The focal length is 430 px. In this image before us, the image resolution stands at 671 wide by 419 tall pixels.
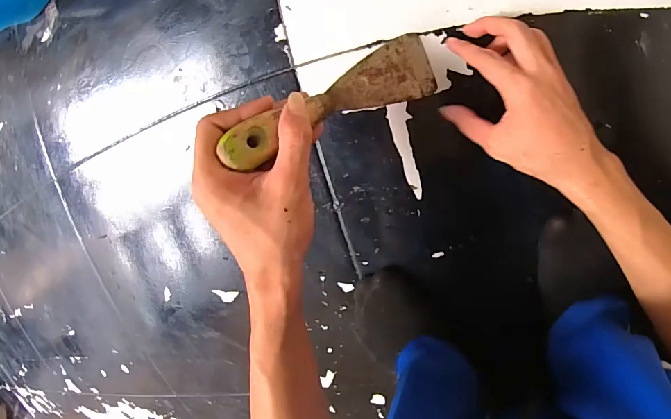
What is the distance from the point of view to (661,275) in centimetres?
24.7

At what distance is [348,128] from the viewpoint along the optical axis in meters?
0.400

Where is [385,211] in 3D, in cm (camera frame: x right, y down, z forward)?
(5.0, 0.3, 42.6)

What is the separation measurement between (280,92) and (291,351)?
24.0 cm

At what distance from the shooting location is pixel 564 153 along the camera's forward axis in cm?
27.3

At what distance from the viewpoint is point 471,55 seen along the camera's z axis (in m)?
0.310

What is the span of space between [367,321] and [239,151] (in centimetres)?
27.0

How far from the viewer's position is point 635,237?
0.256 metres

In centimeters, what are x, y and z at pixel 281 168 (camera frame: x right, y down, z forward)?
(-3.4, -2.6, 26.3)

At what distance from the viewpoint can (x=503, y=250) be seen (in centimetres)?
40.6

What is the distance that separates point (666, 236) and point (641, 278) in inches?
1.59

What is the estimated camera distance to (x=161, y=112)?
0.442 meters

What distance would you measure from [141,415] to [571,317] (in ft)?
2.662

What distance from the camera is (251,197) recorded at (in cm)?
26.2

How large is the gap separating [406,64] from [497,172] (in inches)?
5.31

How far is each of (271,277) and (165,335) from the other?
40.9 centimetres

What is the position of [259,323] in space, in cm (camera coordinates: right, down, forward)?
(-5.5, 7.6, 28.5)

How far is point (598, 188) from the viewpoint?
26.5 cm
